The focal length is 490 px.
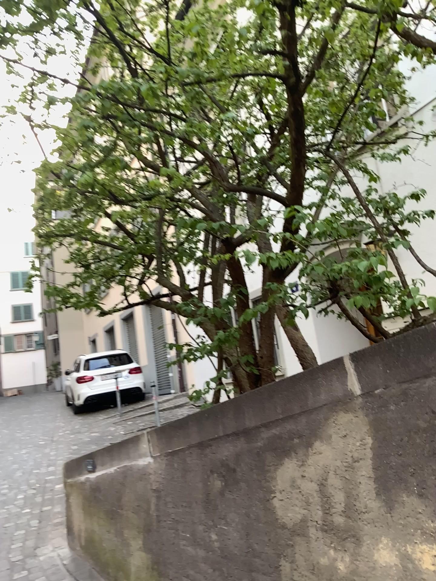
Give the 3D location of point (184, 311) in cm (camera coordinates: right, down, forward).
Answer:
(-18, 11, 244)

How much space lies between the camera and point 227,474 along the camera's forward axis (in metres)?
2.19

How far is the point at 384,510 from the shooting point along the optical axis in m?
1.53

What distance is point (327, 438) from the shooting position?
1.75m

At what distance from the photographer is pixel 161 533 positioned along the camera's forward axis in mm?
2607

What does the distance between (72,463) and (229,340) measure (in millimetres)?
2026

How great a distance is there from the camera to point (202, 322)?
2406mm

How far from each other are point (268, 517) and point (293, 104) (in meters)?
1.70

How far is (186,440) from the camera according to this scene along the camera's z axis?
8.09 ft

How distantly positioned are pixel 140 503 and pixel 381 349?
6.14 feet

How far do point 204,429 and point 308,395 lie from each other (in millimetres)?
719

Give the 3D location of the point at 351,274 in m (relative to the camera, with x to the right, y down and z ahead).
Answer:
(0.45, -0.05, 1.64)

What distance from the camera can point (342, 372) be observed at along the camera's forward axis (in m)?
1.70

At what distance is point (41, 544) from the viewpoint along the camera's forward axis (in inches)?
149

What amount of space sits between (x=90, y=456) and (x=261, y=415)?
185 centimetres

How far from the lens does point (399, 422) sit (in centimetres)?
151

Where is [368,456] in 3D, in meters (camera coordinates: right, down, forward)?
(0.49, 0.55, 1.60)

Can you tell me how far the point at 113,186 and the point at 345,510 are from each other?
6.14 ft
